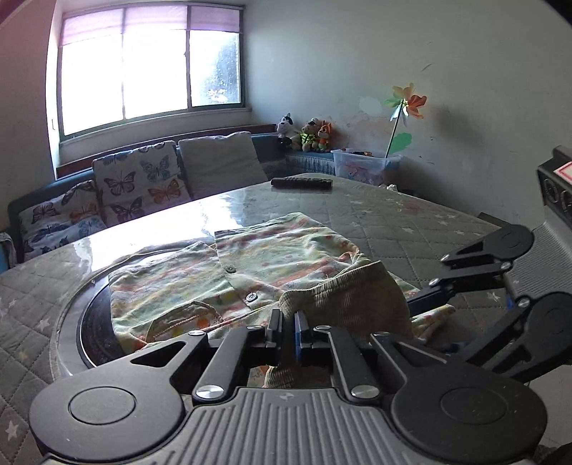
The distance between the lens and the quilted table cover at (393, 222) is 18.9 inches.
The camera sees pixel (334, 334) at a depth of 4.2 inches.
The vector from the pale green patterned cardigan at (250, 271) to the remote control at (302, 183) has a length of 16.7 inches.
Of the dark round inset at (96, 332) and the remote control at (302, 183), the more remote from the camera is the remote control.
